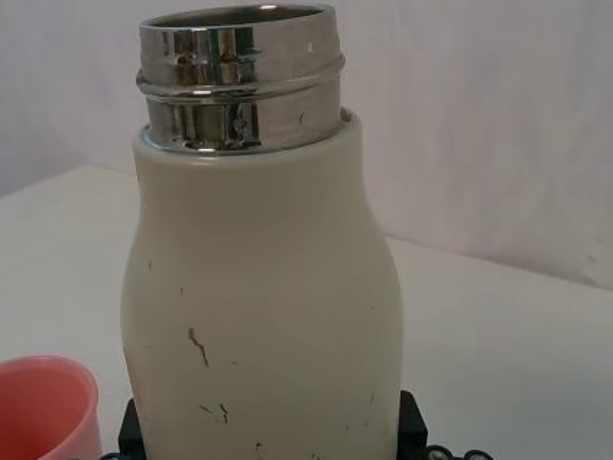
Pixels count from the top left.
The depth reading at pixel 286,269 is 11 cm.
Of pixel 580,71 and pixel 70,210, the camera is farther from pixel 70,210.
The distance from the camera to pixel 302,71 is 10 cm.
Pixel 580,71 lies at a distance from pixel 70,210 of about 49 cm.
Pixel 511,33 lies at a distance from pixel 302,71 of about 33 cm.
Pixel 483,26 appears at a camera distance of 39 cm.
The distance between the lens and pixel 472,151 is 44 cm.
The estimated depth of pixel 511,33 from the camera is 39 cm.
